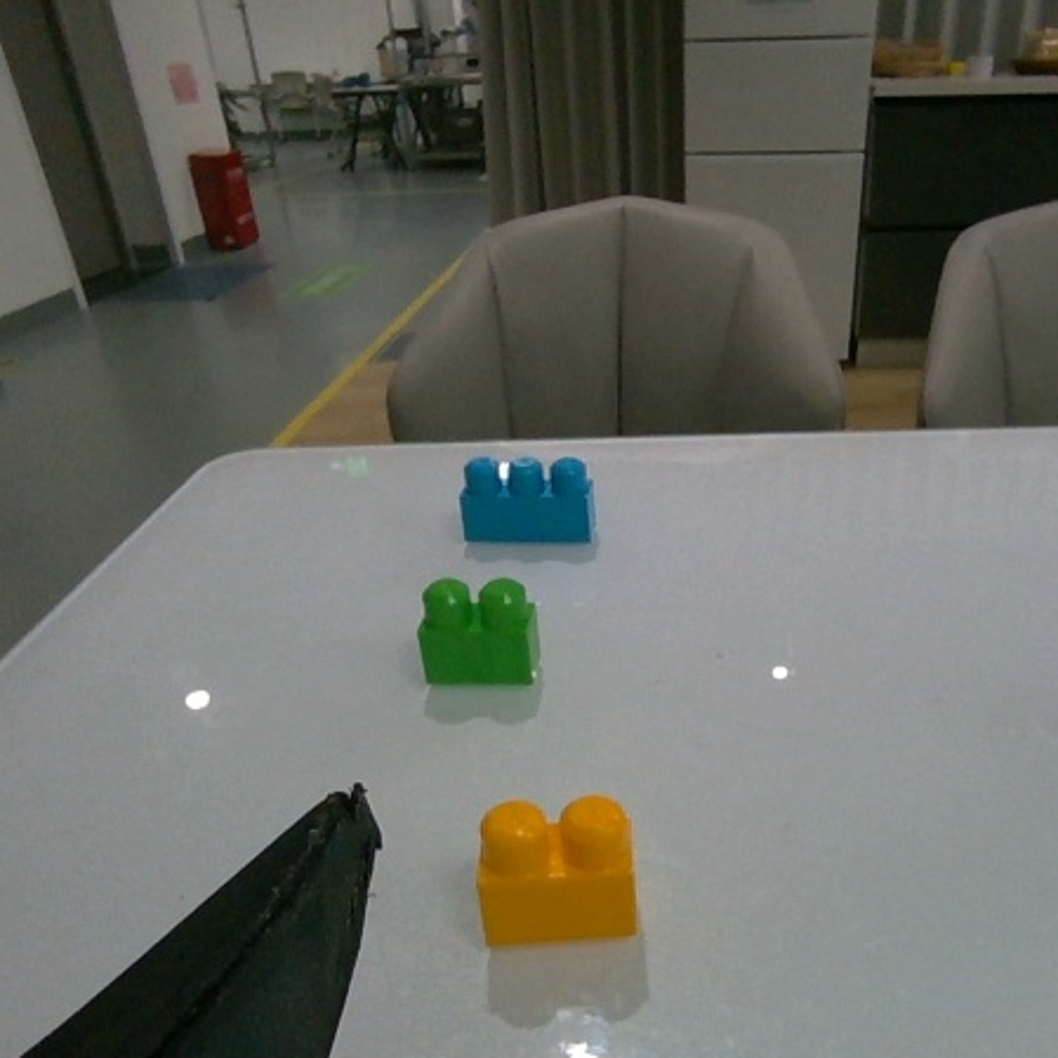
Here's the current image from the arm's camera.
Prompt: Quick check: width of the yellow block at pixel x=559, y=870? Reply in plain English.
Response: Close to 62 mm.

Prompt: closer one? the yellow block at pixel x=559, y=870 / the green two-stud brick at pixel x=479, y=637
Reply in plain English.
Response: Pretty sure it's the yellow block.

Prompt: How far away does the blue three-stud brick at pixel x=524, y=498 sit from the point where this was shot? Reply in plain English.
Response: 693 mm or so.

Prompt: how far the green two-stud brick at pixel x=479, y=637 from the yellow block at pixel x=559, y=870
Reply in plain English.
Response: Roughly 189 mm in a straight line.

